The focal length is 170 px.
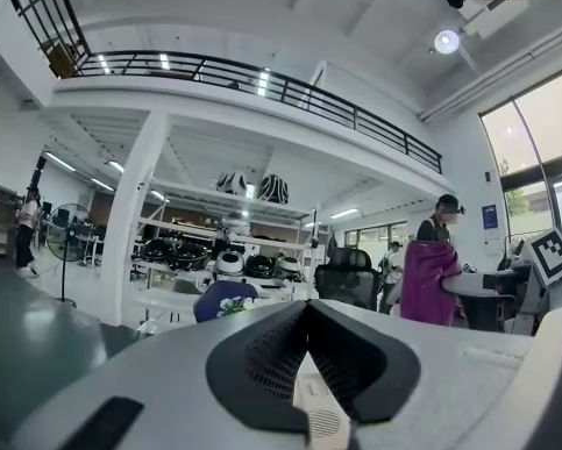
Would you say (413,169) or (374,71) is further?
(374,71)

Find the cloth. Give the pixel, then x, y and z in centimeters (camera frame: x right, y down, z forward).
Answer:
(429, 281), at (20.3, 8.5, 19.0)

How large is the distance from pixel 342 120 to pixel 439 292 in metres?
3.04

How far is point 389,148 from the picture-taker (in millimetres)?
2190

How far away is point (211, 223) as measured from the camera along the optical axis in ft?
20.73

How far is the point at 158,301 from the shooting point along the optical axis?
5.498ft

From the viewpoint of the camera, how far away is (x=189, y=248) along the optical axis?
68.36 inches

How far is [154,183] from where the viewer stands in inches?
65.68

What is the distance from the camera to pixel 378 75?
115.54 inches

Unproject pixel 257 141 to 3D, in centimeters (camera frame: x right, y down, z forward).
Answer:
(-31.0, -103.8, 205.9)

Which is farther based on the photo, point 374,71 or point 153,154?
point 374,71

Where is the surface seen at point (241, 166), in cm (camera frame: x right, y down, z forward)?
(-79.3, -113.0, 333.8)

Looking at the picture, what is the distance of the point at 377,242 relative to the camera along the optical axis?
4778 millimetres

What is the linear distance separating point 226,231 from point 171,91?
5.895 ft

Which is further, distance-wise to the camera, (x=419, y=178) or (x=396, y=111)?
(x=396, y=111)

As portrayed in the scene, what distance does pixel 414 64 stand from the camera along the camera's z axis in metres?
2.55

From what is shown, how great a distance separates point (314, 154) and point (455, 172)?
3445 mm

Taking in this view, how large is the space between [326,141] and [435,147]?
356.8cm
